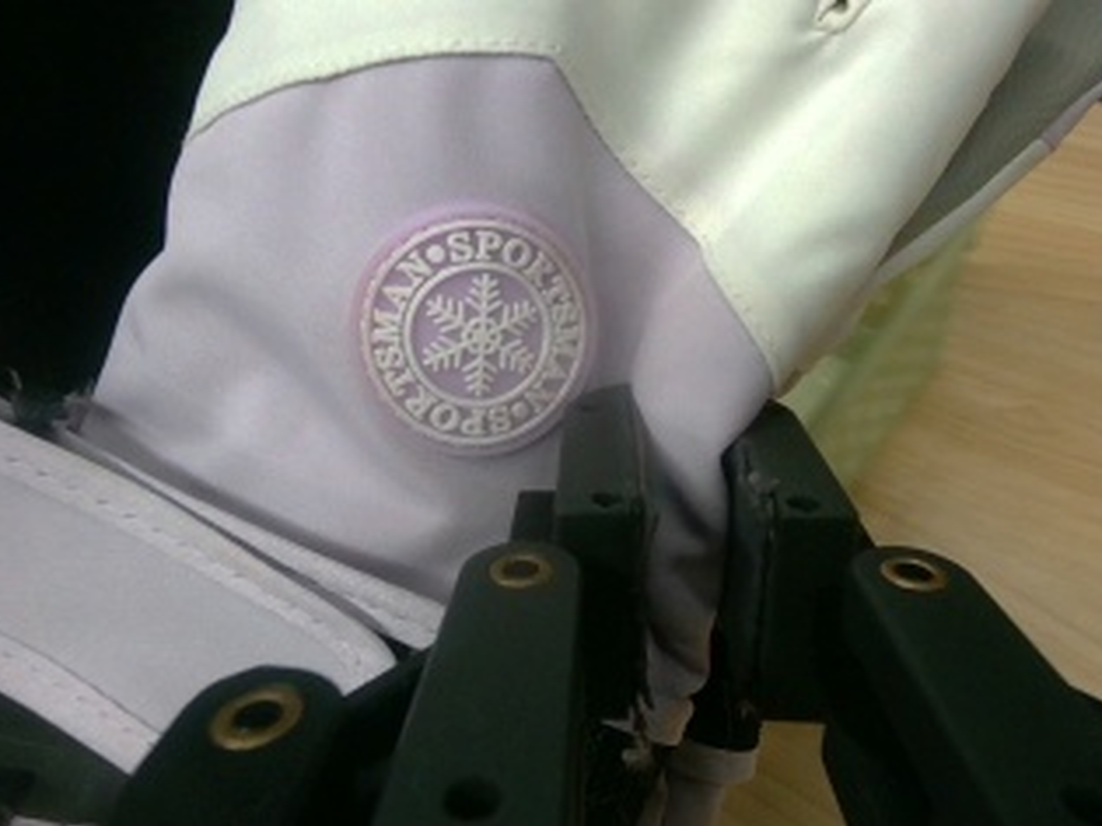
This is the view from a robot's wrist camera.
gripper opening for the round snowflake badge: 2.7 cm
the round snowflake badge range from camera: 9.1 cm
